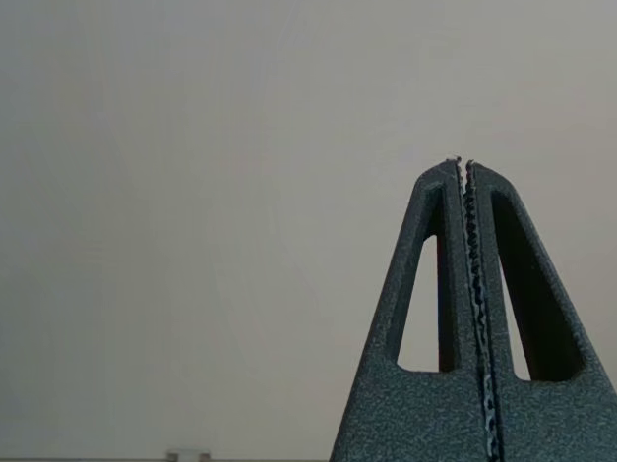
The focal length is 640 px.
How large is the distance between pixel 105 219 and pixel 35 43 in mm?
169

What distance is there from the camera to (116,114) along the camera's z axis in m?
0.543

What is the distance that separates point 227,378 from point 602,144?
0.488m

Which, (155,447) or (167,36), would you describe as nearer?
(167,36)

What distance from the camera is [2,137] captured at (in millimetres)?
561

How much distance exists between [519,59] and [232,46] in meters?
0.227

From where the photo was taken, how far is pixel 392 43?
48.6cm

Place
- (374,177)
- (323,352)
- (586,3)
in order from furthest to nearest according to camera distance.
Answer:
1. (323,352)
2. (374,177)
3. (586,3)

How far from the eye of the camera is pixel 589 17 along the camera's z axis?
458 millimetres

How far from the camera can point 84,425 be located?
82.1 centimetres

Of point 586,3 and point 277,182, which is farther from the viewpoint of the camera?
point 277,182

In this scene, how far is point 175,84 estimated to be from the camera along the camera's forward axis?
521 millimetres

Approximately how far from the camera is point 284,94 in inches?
20.49

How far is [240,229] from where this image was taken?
0.612 m

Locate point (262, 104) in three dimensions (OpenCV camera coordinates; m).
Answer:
(-0.036, -0.104, 0.527)

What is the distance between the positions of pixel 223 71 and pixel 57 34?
12.5 centimetres

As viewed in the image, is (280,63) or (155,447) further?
(155,447)

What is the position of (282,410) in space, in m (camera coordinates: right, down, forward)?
(-0.028, 0.222, 0.791)

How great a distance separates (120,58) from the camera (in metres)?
0.512

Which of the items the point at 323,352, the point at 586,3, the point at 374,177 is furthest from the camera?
the point at 323,352

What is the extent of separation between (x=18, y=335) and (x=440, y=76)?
0.523 m

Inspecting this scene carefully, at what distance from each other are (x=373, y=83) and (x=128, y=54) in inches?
7.56

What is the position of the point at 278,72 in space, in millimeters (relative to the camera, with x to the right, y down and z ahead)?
(-22, -127, 508)
